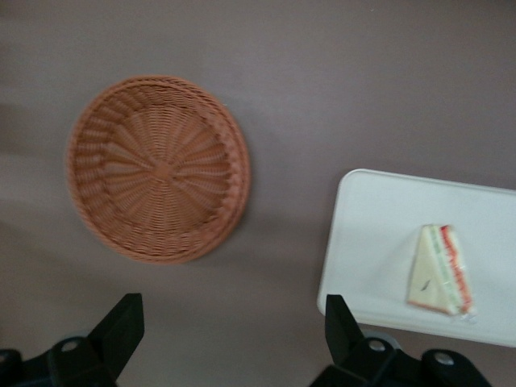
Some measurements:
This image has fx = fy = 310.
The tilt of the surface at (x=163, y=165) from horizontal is 1 deg.
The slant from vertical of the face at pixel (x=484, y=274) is 90 deg.
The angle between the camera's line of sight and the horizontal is 82 deg.
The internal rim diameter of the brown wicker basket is 27.3cm.
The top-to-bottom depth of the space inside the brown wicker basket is 4.4cm.
